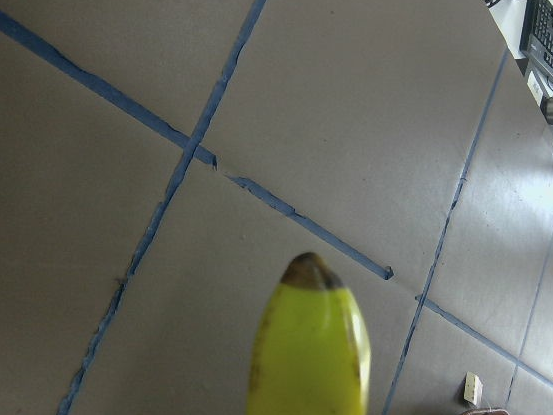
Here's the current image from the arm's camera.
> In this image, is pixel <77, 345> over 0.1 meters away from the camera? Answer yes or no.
yes
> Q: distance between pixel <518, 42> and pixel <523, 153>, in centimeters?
29.9 centimeters
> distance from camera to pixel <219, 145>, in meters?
0.364 meters
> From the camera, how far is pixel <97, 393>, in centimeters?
32.1 centimeters
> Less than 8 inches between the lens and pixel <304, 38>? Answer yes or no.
no
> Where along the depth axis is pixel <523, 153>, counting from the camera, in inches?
30.3 inches
